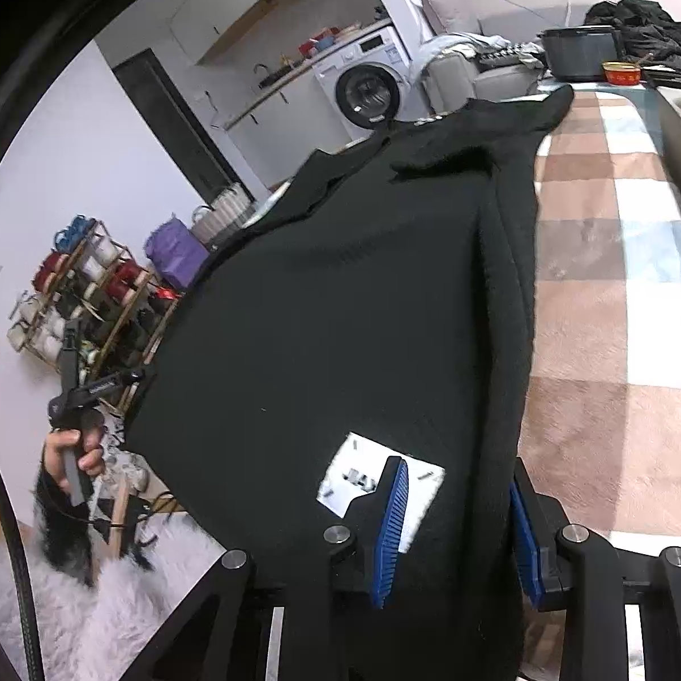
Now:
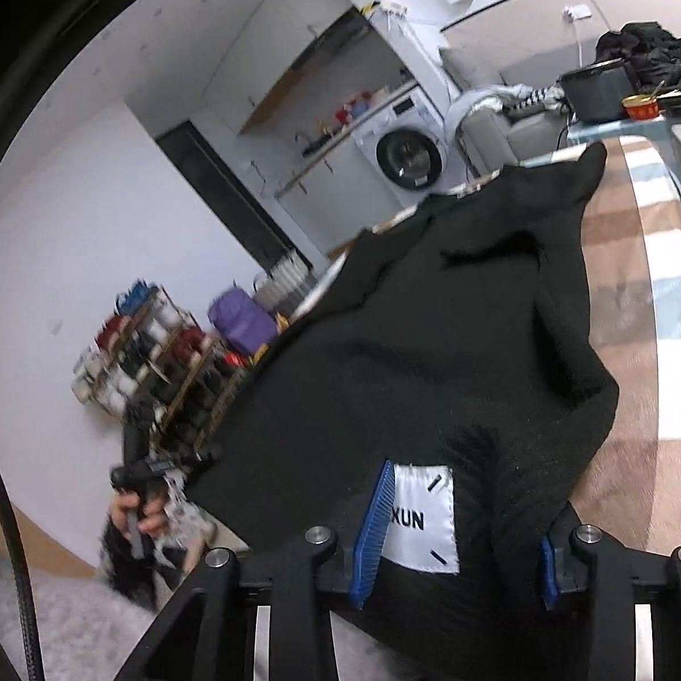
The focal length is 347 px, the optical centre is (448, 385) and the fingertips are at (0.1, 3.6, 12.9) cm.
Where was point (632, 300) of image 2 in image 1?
[599, 237]
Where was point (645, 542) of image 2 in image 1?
[614, 498]
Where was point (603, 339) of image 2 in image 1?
[565, 271]
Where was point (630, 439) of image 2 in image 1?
[596, 380]
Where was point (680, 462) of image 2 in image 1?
[653, 411]
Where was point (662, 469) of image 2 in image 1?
[633, 416]
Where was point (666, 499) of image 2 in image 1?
[637, 451]
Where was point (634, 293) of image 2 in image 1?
[601, 231]
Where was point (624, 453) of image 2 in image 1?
[589, 395]
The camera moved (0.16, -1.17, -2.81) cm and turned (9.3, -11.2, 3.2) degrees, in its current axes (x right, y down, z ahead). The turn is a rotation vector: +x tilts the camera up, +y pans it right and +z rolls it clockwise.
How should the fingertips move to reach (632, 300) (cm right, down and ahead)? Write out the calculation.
In image 1: (599, 237)
Lens distortion: too large to triangulate
Depth ~ 21.6 cm
Right of the camera ~ 13.0 cm
Down from the camera ~ -6.0 cm
From the fingertips = (right, down, depth) - fingertips = (13.0, -6.0, 21.6) - (0.1, 3.6, 12.9) = (12.9, -9.6, 8.7) cm
Would closing now pinch that exact spot? no
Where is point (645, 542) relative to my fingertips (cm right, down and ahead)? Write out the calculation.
In image 1: (614, 498)
Lens distortion: too large to triangulate
Depth ~ 12.3 cm
Right of the camera ~ 8.6 cm
Down from the camera ~ 6.9 cm
From the fingertips = (right, down, depth) - fingertips = (8.6, 6.9, 12.3) - (0.1, 3.6, 12.9) = (8.5, 3.3, -0.6) cm
Would closing now pinch that exact spot? no
